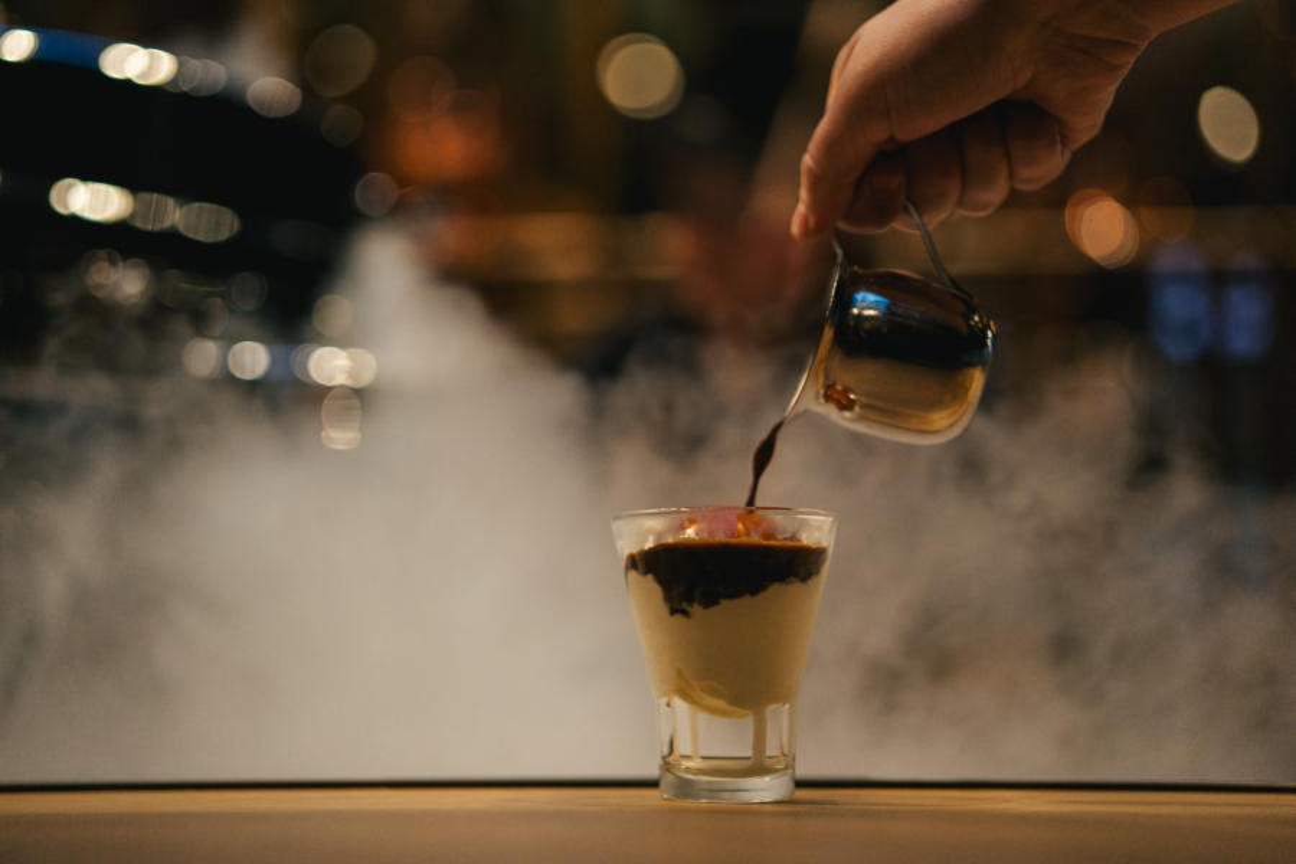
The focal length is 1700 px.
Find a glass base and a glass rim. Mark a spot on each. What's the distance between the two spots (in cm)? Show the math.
Glass base: at (726, 786), depth ~ 51.1 cm
Glass rim: at (725, 510), depth ~ 52.2 cm
Difference in the image plane ~ 8.3 cm
Depth difference = 52.2 - 51.1 = 1.1 cm
Distance = sqrt(difference in the image plane**2 + depth difference**2) = sqrt(8.3**2 + 1.1**2) = 8.4 cm
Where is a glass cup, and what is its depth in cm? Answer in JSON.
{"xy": [725, 640], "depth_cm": 52.5}
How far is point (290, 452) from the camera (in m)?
0.695
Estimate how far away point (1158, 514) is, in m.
0.682
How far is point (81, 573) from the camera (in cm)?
64.5
